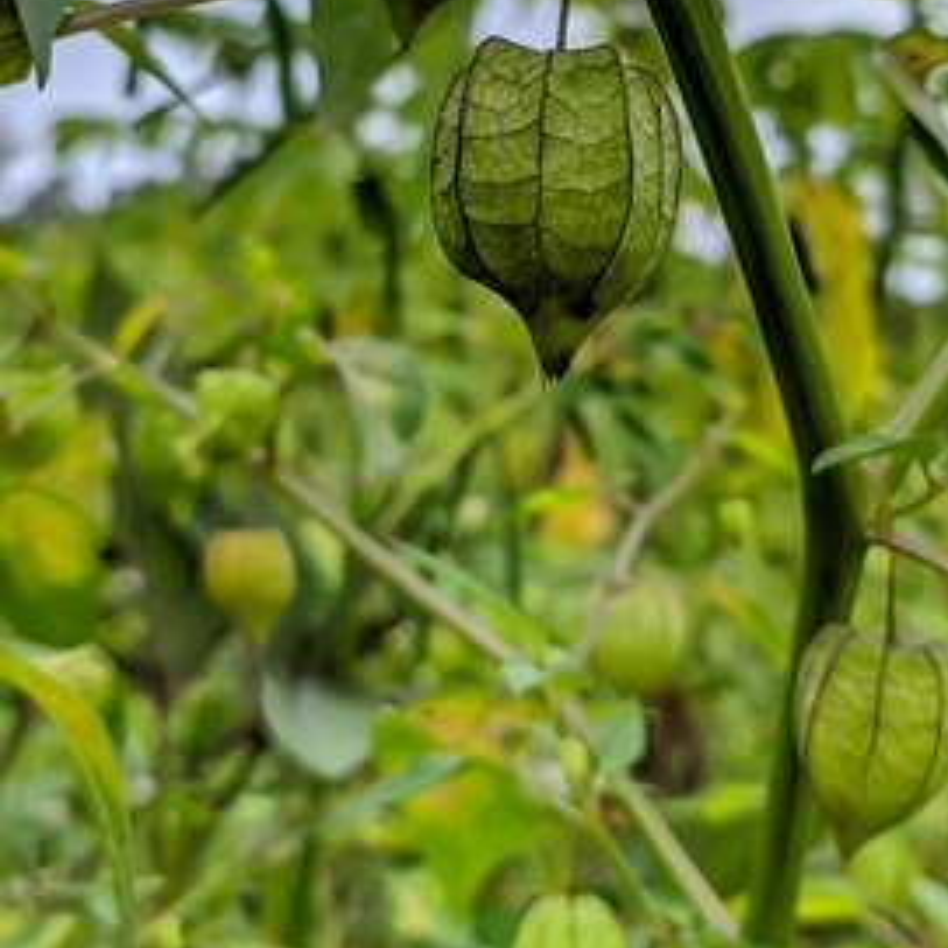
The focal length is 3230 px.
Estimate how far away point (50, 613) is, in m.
0.429
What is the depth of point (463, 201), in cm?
31.8
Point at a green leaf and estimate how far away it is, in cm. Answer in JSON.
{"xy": [344, 1], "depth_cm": 37.9}
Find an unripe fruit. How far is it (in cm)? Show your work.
Pixel: (554, 183)
Edges: (547, 54), (564, 372)
Size in the image = sqrt((564 - 547)^2 + (372 - 54)^2) = 318 px
True size: about 3.1 cm
Depth = focal length * true size / size in the image = 3230 * 3.1 / 318 = 31.5 cm
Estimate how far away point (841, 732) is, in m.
0.336
